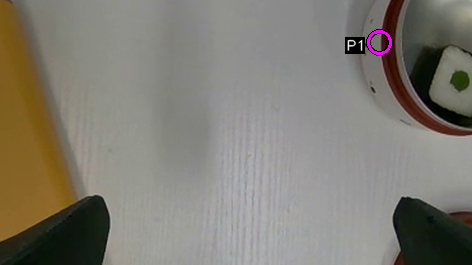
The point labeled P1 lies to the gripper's right.
